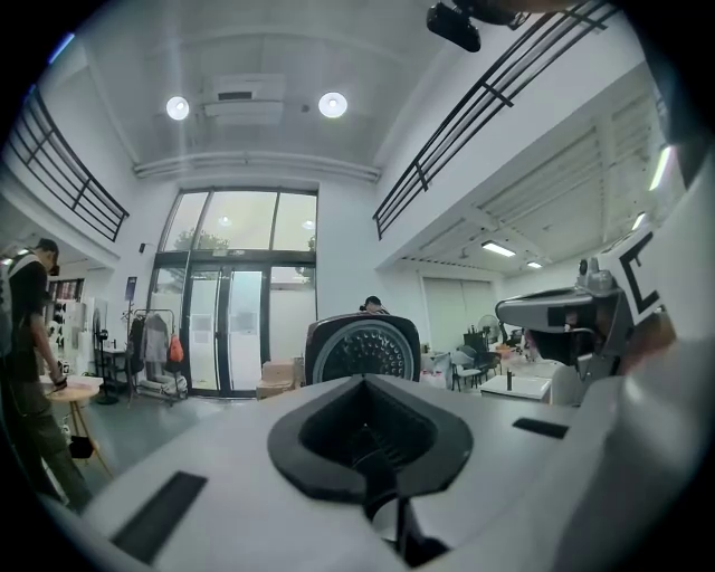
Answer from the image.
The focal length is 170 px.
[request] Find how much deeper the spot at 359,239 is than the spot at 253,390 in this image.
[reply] 1.08 m
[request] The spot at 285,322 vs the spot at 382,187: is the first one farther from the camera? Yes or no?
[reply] no
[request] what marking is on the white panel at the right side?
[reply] It has a black angular, bracket-like outline on it.
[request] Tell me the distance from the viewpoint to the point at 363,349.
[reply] 0.34 m
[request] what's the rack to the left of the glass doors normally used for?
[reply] It's for hanging clothes.
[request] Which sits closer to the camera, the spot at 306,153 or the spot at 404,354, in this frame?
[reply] the spot at 404,354
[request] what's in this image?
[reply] A fisheye view of a bright, high-ceilinged room with glass entrance doors, upper-level railings, a person standing at left by a small round table, and a white surface with a black pointed-oval recess in the foreground.
